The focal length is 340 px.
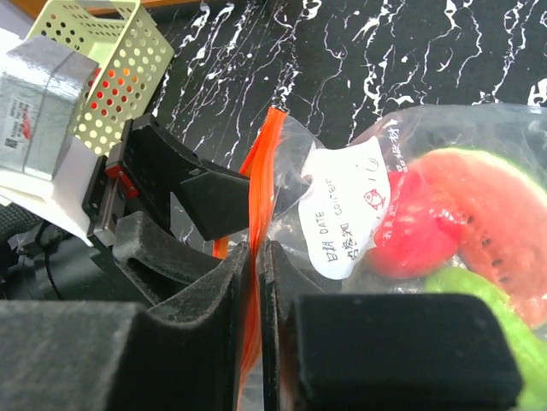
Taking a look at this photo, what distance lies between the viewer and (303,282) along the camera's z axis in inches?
3.80

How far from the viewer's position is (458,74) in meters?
0.315

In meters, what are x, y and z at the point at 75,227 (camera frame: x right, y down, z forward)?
(-0.082, 0.008, 0.138)

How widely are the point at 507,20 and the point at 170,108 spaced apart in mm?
384

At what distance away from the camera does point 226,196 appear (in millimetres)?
233

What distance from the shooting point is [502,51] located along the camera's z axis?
30.6 cm

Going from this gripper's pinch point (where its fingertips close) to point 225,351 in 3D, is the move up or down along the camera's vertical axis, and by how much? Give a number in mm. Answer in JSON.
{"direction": "down", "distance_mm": 17}

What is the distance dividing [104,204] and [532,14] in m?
0.391

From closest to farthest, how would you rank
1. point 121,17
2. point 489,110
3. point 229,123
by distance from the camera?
1. point 489,110
2. point 229,123
3. point 121,17

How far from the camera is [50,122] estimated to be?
0.394ft

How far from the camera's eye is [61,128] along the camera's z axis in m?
0.122

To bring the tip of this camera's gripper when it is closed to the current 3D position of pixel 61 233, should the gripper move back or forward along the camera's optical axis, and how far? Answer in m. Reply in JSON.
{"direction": "forward", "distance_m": 0.020}

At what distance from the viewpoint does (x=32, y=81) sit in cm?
11.2

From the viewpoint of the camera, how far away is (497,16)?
0.317 metres

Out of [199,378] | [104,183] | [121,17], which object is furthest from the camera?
[121,17]

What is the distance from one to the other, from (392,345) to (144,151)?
201 millimetres

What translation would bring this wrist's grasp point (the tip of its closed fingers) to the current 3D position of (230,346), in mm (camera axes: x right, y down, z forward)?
(-3, 19, -62)

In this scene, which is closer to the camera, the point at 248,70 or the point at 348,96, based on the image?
the point at 348,96

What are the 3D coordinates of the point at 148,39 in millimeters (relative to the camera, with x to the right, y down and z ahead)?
(-162, -217, 428)

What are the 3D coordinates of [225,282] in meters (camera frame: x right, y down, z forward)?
(-0.014, 0.021, 0.097)

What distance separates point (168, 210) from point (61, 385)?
18.3 centimetres

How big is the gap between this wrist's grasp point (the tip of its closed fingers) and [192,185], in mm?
92

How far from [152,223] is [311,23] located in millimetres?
364

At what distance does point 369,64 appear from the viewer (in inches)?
13.93

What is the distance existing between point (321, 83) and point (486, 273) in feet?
0.835

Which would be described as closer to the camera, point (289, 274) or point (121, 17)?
point (289, 274)

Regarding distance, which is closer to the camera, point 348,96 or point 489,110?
point 489,110
